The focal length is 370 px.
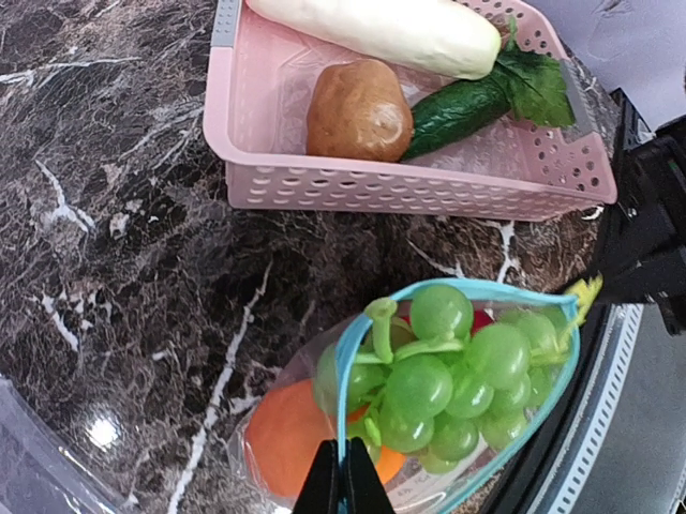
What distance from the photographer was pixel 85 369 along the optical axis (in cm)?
17.3

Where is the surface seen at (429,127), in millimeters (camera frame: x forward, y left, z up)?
(241, -67, 91)

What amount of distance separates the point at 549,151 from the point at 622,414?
299 mm

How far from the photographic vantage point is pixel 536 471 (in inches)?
9.74

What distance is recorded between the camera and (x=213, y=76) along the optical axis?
146mm

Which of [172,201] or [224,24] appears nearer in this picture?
[224,24]

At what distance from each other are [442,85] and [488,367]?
0.27 meters

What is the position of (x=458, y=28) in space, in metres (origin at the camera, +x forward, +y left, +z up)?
(0.221, -0.091, 0.168)

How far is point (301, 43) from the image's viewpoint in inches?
10.22

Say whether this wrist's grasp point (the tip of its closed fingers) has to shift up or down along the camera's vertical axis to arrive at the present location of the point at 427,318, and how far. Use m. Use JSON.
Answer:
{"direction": "up", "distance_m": 0.036}

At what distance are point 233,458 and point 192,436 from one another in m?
0.03

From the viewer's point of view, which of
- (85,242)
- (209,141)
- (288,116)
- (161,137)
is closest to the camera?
(209,141)

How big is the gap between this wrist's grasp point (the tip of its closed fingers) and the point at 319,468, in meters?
0.02

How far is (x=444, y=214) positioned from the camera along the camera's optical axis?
0.880ft

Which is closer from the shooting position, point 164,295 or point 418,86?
point 164,295

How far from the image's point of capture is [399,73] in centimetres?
28.0

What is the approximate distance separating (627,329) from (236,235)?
418 mm

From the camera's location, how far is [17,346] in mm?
160

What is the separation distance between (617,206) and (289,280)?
0.41 metres

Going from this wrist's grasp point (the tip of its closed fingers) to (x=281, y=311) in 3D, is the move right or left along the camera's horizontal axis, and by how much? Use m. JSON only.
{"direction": "left", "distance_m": 0.033}

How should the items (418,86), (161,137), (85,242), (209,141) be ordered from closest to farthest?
(209,141)
(85,242)
(161,137)
(418,86)

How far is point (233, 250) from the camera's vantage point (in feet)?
0.71

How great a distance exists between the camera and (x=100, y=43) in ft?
0.70

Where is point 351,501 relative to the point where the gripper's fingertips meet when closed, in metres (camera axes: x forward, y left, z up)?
(-0.029, -0.001, 0.005)

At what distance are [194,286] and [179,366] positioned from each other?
0.05 meters

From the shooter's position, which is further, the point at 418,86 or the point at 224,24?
the point at 418,86

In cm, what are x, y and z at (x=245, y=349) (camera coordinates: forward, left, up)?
(20.5, 5.1, -5.3)
